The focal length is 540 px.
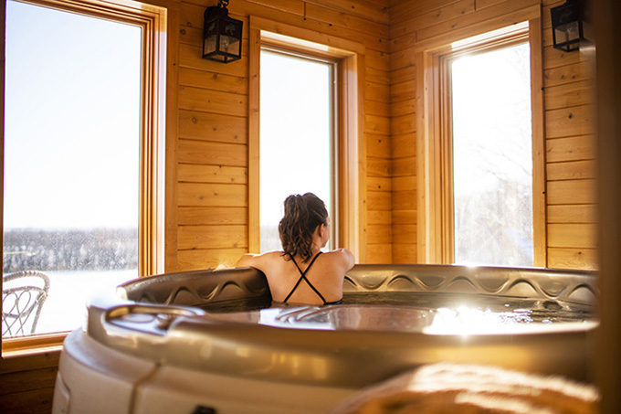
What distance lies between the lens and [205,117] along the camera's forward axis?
2693mm

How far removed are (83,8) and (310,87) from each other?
138cm

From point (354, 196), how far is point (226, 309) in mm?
1494

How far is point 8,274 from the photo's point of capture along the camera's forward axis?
2.23m

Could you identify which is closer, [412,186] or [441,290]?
[441,290]

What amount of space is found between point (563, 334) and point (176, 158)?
2.15 m

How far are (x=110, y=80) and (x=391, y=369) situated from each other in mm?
2266

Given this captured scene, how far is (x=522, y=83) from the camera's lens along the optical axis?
2965 millimetres

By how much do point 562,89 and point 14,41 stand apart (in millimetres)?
2501

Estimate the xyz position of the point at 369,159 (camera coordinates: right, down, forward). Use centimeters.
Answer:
(37, -30, 340)

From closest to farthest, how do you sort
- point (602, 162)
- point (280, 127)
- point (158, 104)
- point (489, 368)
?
point (602, 162), point (489, 368), point (158, 104), point (280, 127)

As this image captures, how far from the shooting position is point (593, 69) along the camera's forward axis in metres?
0.27

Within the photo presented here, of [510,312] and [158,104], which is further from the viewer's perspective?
[158,104]

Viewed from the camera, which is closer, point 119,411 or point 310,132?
point 119,411

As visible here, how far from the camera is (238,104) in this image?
282 cm

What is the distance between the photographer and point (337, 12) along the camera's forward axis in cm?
328

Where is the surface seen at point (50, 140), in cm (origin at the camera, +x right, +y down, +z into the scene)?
(-112, -29, 234)

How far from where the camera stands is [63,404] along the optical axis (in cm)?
92

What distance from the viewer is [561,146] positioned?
2.67 meters

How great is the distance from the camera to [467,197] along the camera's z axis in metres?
3.24

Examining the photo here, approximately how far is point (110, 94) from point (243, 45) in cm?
74

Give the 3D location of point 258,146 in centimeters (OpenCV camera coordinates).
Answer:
(-28, -32, 290)

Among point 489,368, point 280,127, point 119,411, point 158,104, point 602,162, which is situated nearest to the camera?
point 602,162
